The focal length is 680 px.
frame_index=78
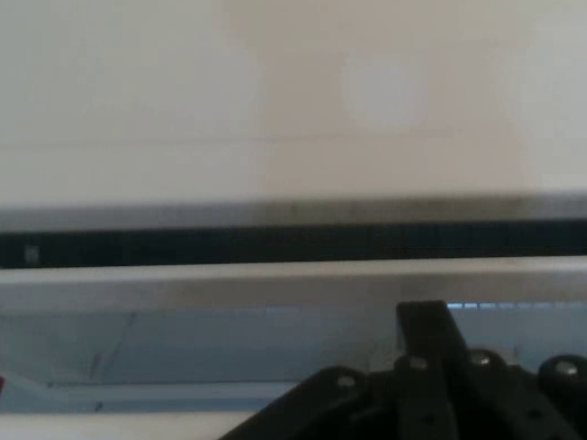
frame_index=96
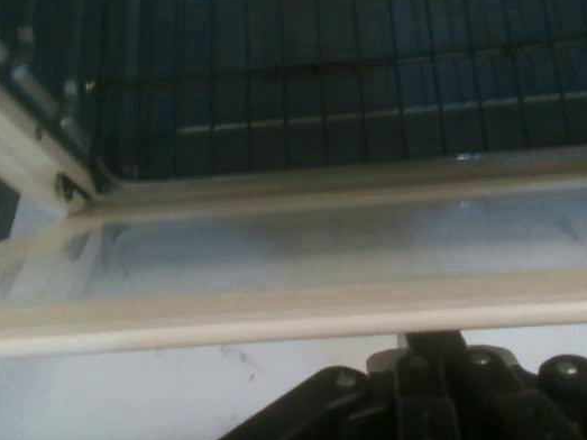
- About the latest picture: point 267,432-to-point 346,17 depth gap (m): 0.36
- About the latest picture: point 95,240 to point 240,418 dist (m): 0.14
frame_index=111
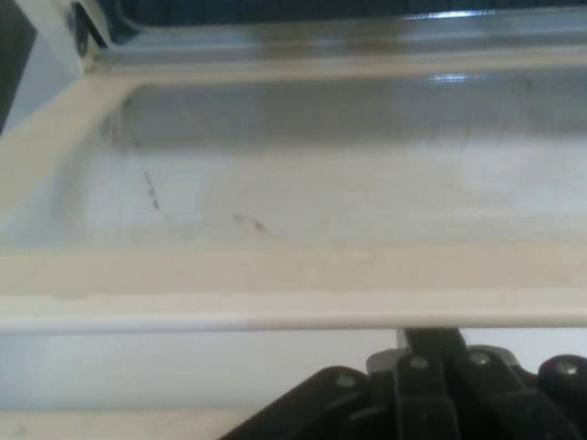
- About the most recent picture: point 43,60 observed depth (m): 0.43
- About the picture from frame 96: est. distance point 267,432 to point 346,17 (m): 0.41
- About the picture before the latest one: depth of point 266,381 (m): 0.41
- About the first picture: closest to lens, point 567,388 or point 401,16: point 567,388
